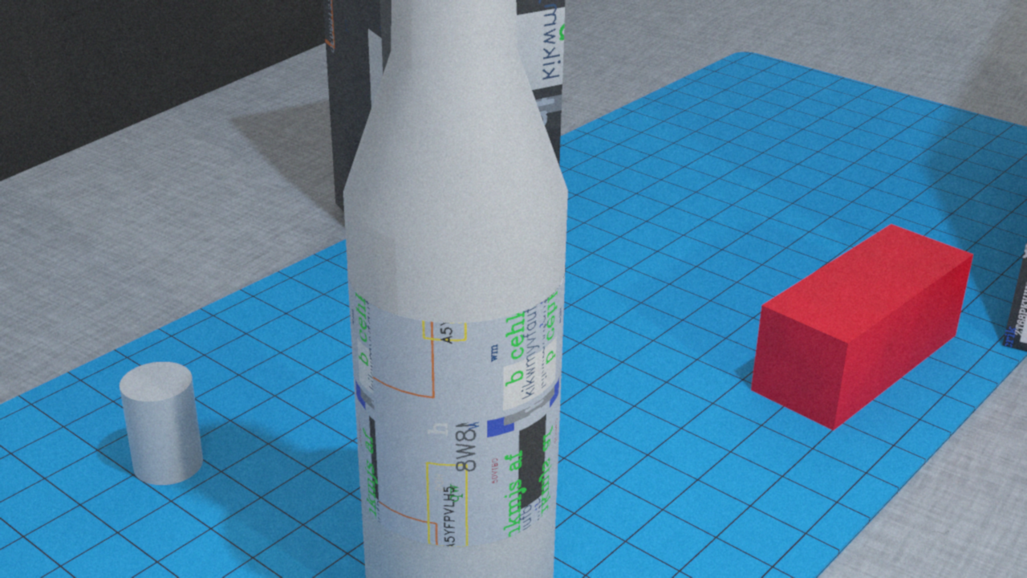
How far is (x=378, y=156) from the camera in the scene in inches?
12.91

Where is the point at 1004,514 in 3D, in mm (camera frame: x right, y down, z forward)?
(171, 78, 454)

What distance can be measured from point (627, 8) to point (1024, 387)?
48.7 cm

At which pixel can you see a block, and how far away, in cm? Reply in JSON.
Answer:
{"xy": [859, 324], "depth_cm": 48.2}

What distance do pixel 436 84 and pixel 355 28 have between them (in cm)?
26.5

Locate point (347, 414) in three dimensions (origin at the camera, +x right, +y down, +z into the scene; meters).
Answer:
(-0.063, 0.048, 0.495)

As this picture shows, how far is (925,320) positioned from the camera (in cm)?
51.8

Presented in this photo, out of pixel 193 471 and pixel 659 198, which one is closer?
pixel 193 471

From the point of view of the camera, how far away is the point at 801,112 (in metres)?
0.758

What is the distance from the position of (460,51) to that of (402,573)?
0.159 m

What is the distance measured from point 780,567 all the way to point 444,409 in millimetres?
143

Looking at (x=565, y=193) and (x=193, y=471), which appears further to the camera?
(x=193, y=471)

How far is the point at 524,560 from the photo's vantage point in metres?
0.386

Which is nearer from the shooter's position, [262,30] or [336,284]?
[336,284]

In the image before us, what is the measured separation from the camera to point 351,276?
34.9 cm

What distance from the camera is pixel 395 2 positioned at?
1.040 feet

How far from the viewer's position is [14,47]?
0.842 metres

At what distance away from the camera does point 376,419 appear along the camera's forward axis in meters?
0.362
